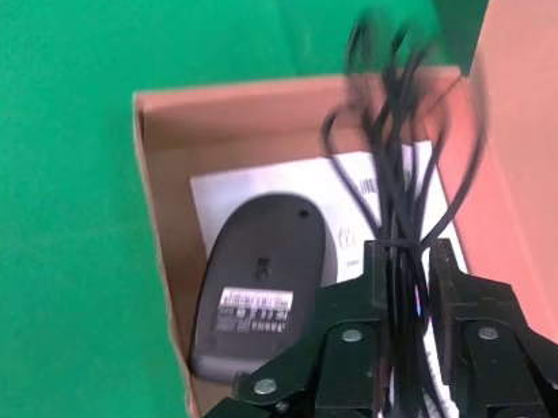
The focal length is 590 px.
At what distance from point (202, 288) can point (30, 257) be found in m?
0.08

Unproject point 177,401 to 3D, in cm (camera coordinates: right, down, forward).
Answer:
(-4.8, 9.3, 29.0)

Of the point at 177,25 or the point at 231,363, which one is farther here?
the point at 177,25

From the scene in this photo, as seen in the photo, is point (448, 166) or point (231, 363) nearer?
point (231, 363)

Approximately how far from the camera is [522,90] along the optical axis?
31.1 centimetres

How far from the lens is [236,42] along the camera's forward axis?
0.36m

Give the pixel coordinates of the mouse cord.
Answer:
(399, 159)

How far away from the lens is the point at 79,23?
0.34m

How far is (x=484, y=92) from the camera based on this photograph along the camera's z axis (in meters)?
0.31

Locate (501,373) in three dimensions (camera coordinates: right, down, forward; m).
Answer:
(0.038, 0.028, 0.095)

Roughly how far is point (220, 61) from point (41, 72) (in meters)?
0.09

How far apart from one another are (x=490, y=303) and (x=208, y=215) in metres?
0.22

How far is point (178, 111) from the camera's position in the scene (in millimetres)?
305

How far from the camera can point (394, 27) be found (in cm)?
39.0

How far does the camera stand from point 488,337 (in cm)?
10.5

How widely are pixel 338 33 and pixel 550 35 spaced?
0.13 m

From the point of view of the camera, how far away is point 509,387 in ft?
0.30
